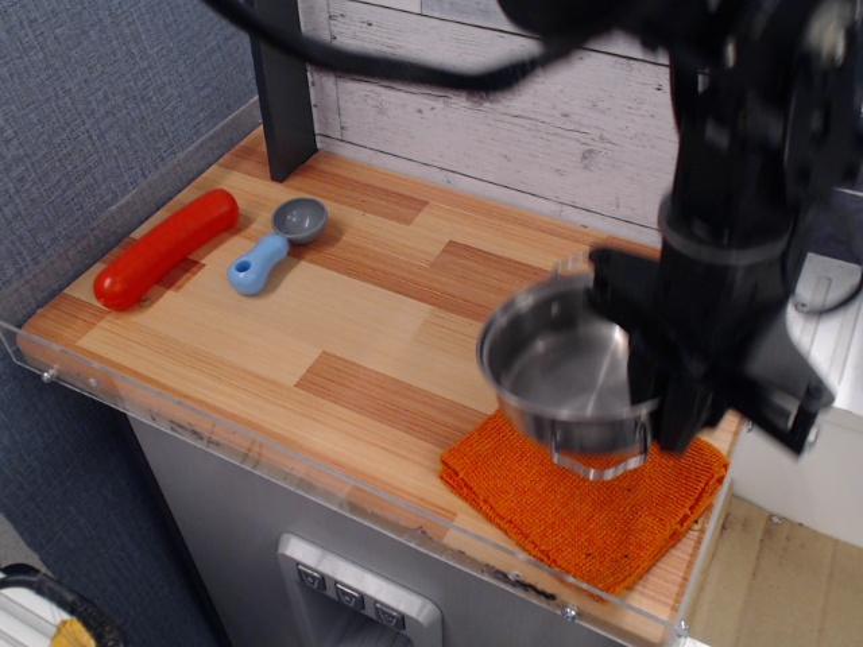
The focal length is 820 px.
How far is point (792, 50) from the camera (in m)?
0.19
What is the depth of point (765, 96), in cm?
19.9
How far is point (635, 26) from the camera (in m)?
0.17
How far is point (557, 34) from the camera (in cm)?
16.0
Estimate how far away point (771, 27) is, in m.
0.18
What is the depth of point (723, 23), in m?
0.18
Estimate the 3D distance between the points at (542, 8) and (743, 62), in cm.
5.9
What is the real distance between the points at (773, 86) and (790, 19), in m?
0.02
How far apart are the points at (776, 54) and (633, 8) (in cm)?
5.9
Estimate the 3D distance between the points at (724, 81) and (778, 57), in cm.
1.6
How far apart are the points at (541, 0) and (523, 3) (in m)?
0.004
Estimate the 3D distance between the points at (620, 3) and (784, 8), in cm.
5.6
